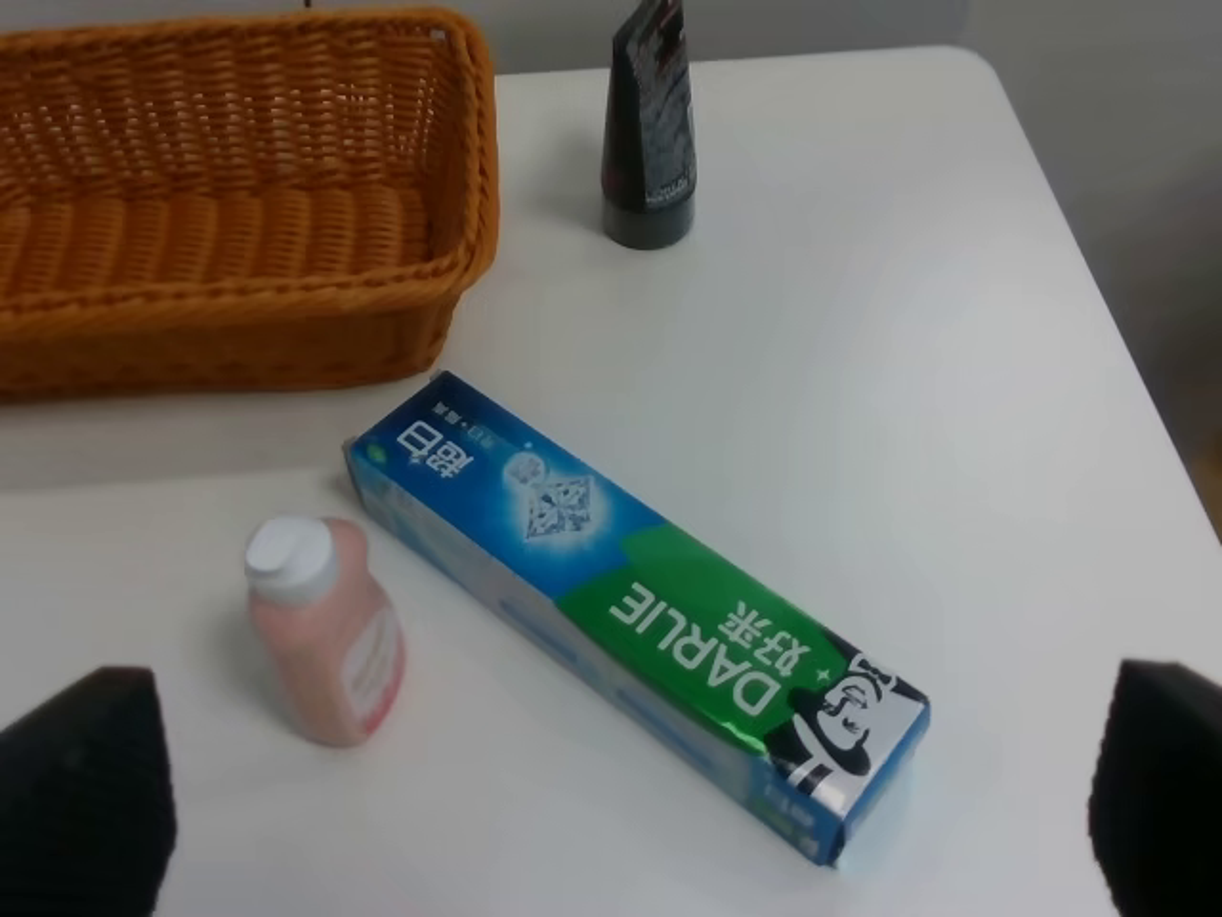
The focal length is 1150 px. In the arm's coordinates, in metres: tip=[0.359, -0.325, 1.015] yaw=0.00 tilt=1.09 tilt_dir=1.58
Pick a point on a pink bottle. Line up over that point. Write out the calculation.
Pink bottle: pixel (325, 629)
Where the gripper would land: below the image
Gap right in the image ≈ -0.100 m
Gap up in the image ≈ 0.144 m
Image right, in the arm's axes = (cos(yaw), sin(yaw)) = (cos(0.00), sin(0.00)) = (1.000, 0.000)
Image up, in the arm's axes = (-sin(yaw), cos(yaw)) = (0.000, 1.000)
Move = gap right * image right + gap up * image up = -0.100 * (1.000, 0.000) + 0.144 * (0.000, 1.000) = (-0.100, 0.144) m
Target = tip + move = (0.359, -0.325) + (-0.100, 0.144) = (0.259, -0.181) m
Distance to move = sqrt((-0.100)^2 + 0.144^2) = 0.175 m
Lined up to begin with (within 0.02 m)? 0.175 >= 0.02, so no
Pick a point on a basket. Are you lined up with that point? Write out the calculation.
Basket: pixel (230, 325)
Where the gripper would land: below the image
Gap right in the image ≈ -0.159 m
Gap up in the image ≈ 0.288 m
Image right, in the arm's axes = (cos(yaw), sin(yaw)) = (cos(0.00), sin(0.00)) = (1.000, 0.000)
Image up, in the arm's axes = (-sin(yaw), cos(yaw)) = (0.000, 1.000)
Move = gap right * image right + gap up * image up = -0.159 * (1.000, 0.000) + 0.288 * (0.000, 1.000) = (-0.159, 0.288) m
Target = tip + move = (0.359, -0.325) + (-0.159, 0.288) = (0.200, -0.037) m
Distance to move = sqrt((-0.159)^2 + 0.288^2) = 0.329 m
Lined up (within 0.02 m)? 0.329 >= 0.02, so no
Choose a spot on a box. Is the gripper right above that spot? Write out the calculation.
Box: pixel (642, 614)
Where the gripper would land: below the image
Gap right in the image ≈ 0.001 m
Gap up in the image ≈ 0.170 m
Image right, in the arm's axes = (cos(yaw), sin(yaw)) = (cos(0.00), sin(0.00)) = (1.000, 0.000)
Image up, in the arm's axes = (-sin(yaw), cos(yaw)) = (0.000, 1.000)
Move = gap right * image right + gap up * image up = 0.001 * (1.000, 0.000) + 0.170 * (0.000, 1.000) = (0.001, 0.170) m
Target = tip + move = (0.359, -0.325) + (0.001, 0.170) = (0.360, -0.155) m
Distance to move = sqrt(0.001^2 + 0.170^2) = 0.170 m
Lined up (within 0.02 m)? 0.170 >= 0.02, so no
